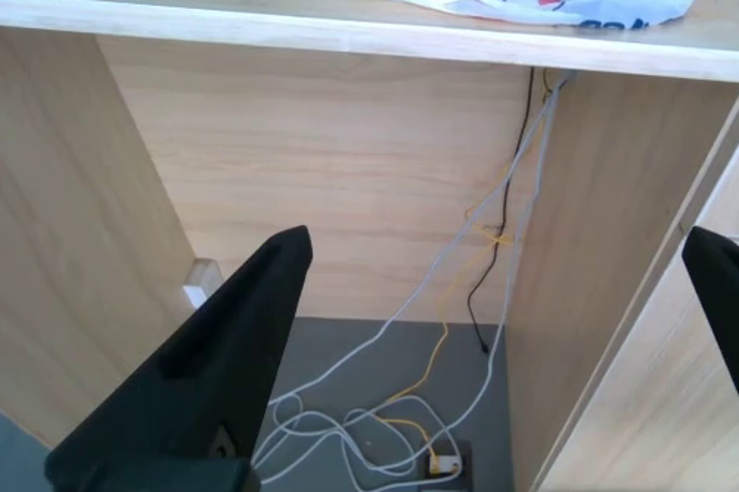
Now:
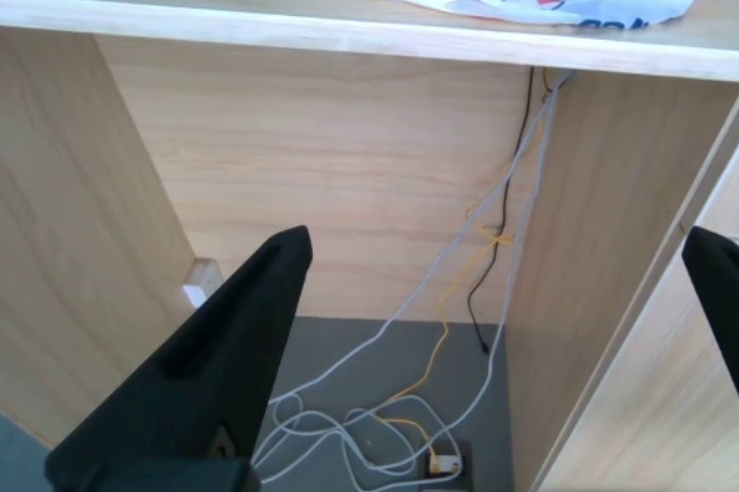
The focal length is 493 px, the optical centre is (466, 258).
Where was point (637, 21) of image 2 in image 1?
[638, 21]
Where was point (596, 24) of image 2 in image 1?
[597, 24]
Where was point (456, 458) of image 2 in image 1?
[456, 459]
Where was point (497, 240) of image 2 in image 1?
[497, 241]
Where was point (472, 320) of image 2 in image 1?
[472, 320]
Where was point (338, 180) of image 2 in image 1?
[338, 180]
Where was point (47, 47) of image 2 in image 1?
[48, 48]
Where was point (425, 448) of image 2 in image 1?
[425, 449]
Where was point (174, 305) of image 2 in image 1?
[174, 306]
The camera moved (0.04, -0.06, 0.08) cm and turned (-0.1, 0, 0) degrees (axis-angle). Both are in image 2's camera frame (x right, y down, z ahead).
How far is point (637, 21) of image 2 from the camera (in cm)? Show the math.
Match in image 1: (638, 21)
Lens distortion: small
Corrected for the turn = (638, 21) rotated by (0.1, 0, 0) degrees = (638, 20)
Shift in x = 638 - 637 = 1 px, too small to triangulate
Depth ≈ 28.8 cm
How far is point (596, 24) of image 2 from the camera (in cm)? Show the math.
Match in image 1: (597, 24)
Lens distortion: small
Corrected for the turn = (597, 24) rotated by (0.1, 0, 0) degrees = (597, 23)
Shift in x = 597 - 596 = 1 px, too small to triangulate
Depth ≈ 28.4 cm
